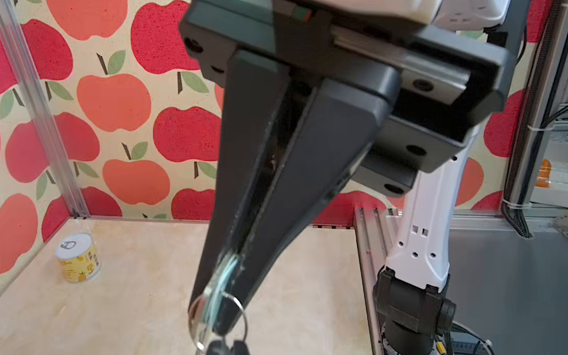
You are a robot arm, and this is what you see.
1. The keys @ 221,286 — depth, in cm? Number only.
10.4
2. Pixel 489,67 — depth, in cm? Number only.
10.7
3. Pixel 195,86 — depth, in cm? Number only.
71.1
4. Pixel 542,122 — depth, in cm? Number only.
68.6
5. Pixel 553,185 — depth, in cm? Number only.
81.9
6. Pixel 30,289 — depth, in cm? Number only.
65.3
